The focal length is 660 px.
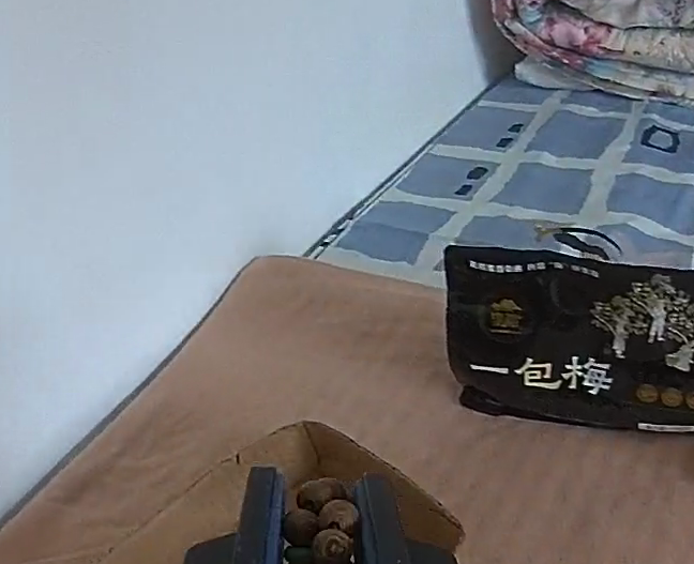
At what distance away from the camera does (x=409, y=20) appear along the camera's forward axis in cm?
92.7

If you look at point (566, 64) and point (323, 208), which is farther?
point (566, 64)

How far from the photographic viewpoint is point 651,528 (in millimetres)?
407

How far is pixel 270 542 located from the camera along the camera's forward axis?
95mm

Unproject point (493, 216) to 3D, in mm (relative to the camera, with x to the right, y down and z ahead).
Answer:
(179, -80, 793)

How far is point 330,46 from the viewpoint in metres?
0.793

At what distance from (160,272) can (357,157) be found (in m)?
0.347

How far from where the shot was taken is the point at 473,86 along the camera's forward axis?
1.133 metres

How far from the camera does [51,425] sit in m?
0.564

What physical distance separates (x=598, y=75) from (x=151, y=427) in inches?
35.15

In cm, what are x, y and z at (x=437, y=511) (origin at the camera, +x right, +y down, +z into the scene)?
(5.8, 14.3, 39.3)

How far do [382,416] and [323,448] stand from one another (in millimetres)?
82

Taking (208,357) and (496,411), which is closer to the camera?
(496,411)

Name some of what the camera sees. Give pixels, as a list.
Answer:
- long brown bead necklace [329, 550]

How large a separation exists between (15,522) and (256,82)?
0.516 meters

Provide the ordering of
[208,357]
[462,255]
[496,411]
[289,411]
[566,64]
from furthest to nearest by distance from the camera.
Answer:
1. [566,64]
2. [208,357]
3. [289,411]
4. [496,411]
5. [462,255]

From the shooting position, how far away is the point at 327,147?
0.824 meters

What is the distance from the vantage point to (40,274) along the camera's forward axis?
1.744 ft
